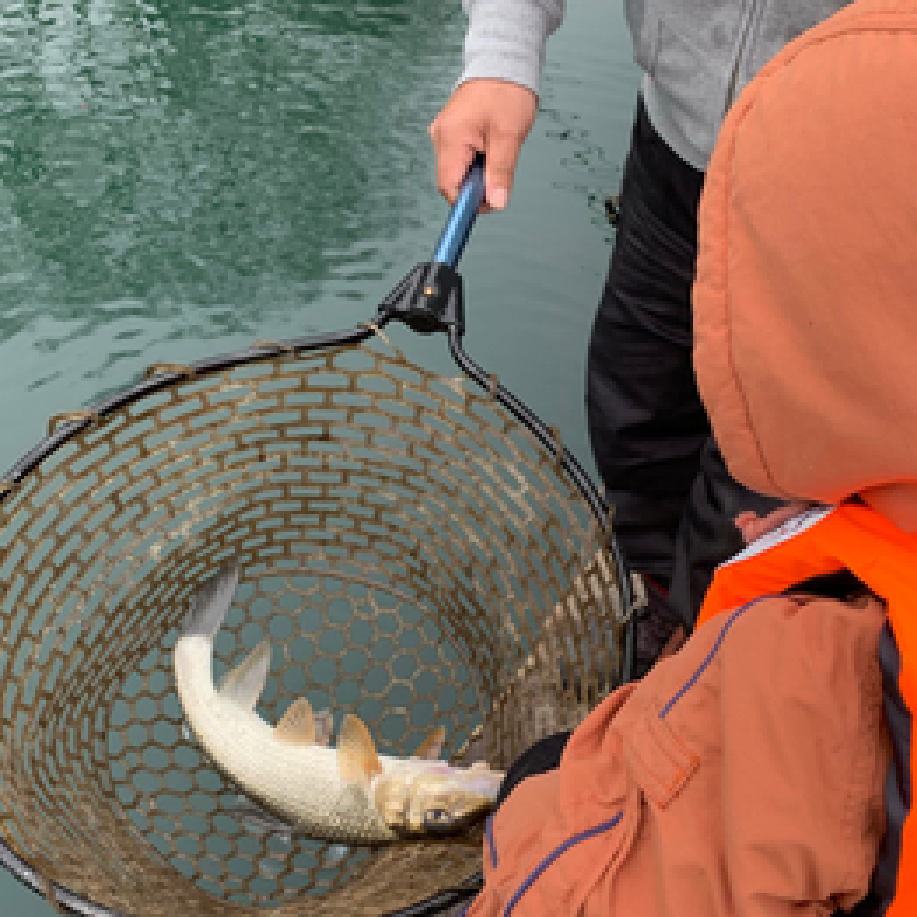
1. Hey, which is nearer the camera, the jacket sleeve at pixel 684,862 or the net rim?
jacket sleeve
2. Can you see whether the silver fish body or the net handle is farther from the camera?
silver fish body
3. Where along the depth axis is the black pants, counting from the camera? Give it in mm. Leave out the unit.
1391
